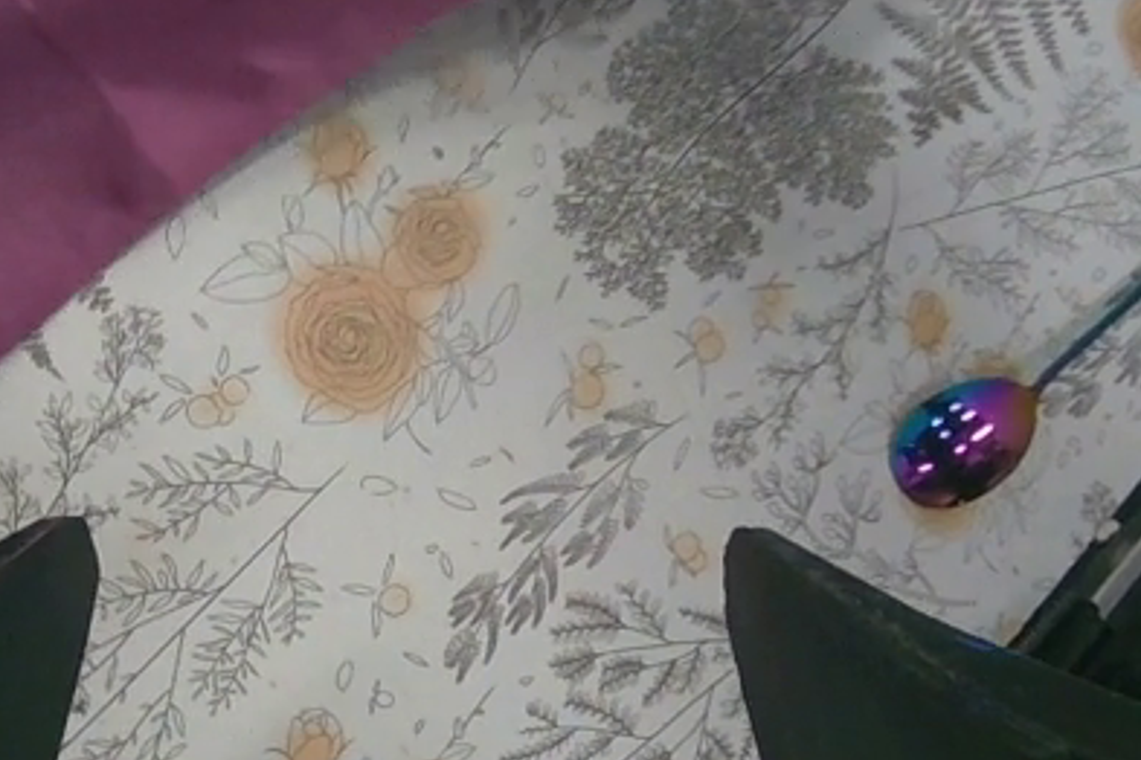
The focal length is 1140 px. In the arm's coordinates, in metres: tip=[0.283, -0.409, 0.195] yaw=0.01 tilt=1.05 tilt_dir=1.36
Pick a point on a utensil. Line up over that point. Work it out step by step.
Utensil: at (965, 439)
Where the gripper would land: (183, 553)
Error right in the image: about 0.260 m
Error up in the image: about 0.040 m
Image right, in the arm's axes = (cos(yaw), sin(yaw)) = (cos(0.01), sin(0.01)) = (1.000, 0.010)
Image up, in the arm's axes = (-sin(yaw), cos(yaw)) = (-0.010, 1.000)
Move = error right * image right + error up * image up = 0.260 * (1.000, 0.010) + 0.040 * (-0.010, 1.000) = (0.260, 0.043) m
Target = tip + move = (0.283, -0.409) + (0.260, 0.043) = (0.543, -0.366) m
Distance to move = sqrt(0.260^2 + 0.043^2) = 0.264 m
Lined up to begin with (within 0.02 m)? 0.264 >= 0.02, so no
